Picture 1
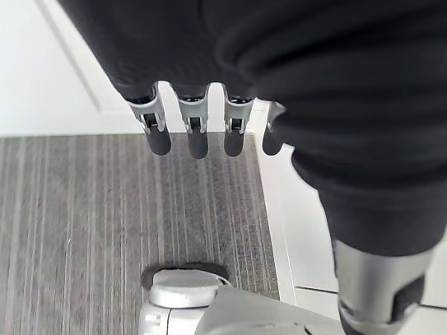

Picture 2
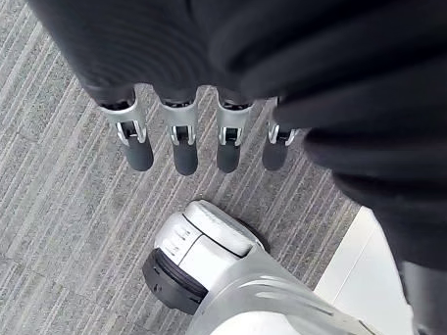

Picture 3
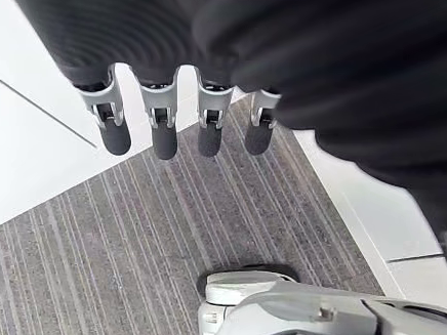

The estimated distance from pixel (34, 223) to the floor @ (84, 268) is 0.17 m.
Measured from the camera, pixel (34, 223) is 0.70 m away.
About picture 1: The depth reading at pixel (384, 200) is 0.06 m.
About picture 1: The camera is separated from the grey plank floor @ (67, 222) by 0.56 m.
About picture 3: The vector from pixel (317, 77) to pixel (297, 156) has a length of 0.57 m.
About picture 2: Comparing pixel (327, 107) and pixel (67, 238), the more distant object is pixel (67, 238).
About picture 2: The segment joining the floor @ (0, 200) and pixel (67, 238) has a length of 0.14 m.
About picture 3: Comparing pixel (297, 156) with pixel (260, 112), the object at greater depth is pixel (297, 156).
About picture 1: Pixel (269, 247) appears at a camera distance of 0.60 m.
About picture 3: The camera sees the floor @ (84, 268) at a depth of 0.65 m.
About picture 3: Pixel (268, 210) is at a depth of 0.61 m.
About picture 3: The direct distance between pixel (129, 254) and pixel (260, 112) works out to 0.58 m.
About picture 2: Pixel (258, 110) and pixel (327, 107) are 0.54 m apart.
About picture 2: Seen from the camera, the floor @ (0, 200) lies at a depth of 0.59 m.
